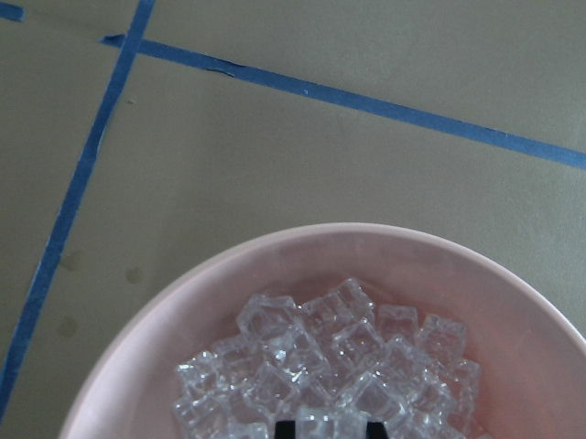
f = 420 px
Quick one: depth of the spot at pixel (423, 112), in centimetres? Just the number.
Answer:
26.7
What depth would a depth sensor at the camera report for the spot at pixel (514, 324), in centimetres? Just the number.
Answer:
16.8
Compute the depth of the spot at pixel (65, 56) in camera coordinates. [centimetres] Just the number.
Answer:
26.4
